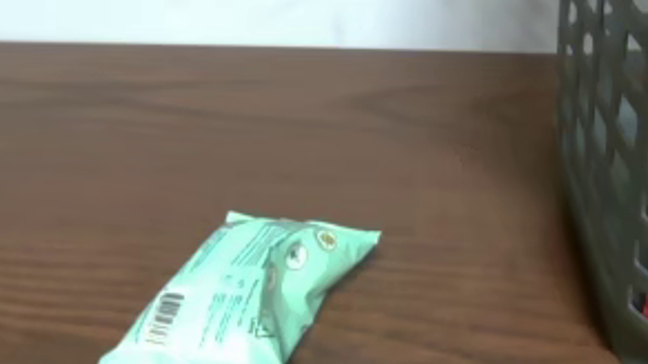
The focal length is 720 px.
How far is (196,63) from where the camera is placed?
60.6 centimetres

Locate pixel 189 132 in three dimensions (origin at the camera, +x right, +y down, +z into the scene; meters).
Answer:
(-0.093, -0.034, 0.508)

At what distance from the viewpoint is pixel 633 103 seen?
0.249m

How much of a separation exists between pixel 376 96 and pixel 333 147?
0.081 meters

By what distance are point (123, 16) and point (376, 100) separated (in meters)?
0.244

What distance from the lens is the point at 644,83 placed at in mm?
239

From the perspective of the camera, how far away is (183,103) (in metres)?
0.544

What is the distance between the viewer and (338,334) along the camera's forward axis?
340 mm

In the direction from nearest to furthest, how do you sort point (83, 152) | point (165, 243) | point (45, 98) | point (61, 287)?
point (61, 287)
point (165, 243)
point (83, 152)
point (45, 98)

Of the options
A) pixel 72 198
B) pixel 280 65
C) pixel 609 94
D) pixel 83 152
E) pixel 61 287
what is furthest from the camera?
pixel 280 65

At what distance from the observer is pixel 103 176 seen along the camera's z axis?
18.23 inches

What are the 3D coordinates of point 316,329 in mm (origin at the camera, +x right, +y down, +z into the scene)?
(-4, 71, 342)

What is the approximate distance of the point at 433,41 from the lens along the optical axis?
0.611 m

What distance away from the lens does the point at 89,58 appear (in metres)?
0.619

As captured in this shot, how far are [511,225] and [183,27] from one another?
1.162ft

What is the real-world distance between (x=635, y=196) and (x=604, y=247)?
0.062m

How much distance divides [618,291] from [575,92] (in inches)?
4.64

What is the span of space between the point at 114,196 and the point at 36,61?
23.6 centimetres

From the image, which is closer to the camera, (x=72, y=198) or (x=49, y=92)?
(x=72, y=198)

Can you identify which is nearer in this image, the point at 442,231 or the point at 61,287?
the point at 61,287

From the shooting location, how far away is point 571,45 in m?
0.377

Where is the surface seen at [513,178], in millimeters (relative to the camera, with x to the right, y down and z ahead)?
(119, -2, 448)

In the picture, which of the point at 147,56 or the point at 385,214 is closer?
the point at 385,214
